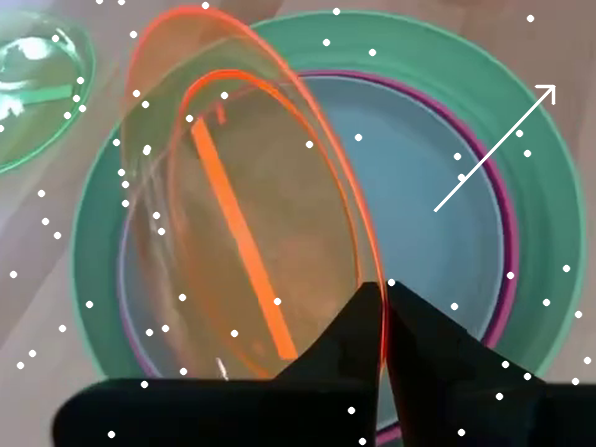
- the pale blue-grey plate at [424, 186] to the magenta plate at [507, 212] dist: 0.04 metres.
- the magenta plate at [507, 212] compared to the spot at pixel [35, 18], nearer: The magenta plate at [507, 212].
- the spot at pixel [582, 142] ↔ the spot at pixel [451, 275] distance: 0.15 metres.
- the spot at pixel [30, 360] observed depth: 0.24 metres.
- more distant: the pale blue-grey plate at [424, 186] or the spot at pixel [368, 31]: The spot at pixel [368, 31].
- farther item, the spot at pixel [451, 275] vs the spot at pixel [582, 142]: The spot at pixel [582, 142].
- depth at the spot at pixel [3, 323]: 0.25 metres.
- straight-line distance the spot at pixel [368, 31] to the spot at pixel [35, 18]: 0.29 metres.
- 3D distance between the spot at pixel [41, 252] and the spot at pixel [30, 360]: 0.07 metres.
